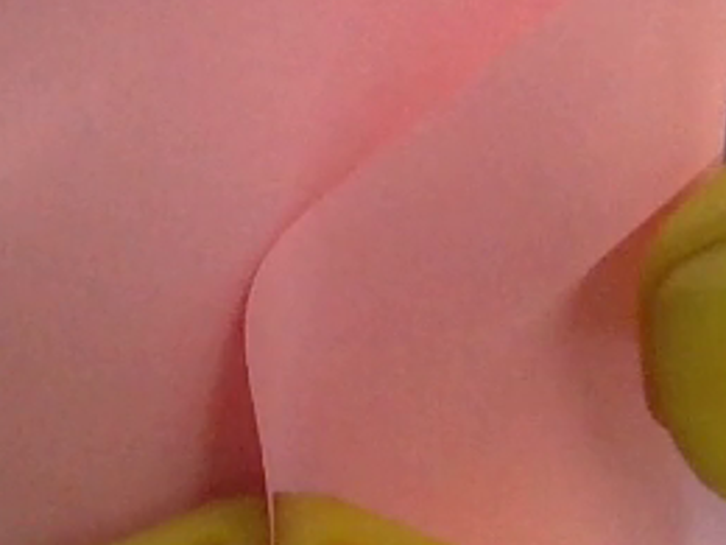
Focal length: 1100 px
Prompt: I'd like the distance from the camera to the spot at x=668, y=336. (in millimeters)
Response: approximately 77mm

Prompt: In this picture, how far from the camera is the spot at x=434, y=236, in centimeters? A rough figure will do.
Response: approximately 10cm

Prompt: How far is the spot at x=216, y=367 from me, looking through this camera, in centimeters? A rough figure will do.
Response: approximately 9cm

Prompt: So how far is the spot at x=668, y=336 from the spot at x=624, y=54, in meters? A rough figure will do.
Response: approximately 0.04m

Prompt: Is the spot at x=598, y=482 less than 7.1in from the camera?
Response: yes

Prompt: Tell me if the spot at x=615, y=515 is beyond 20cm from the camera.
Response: no

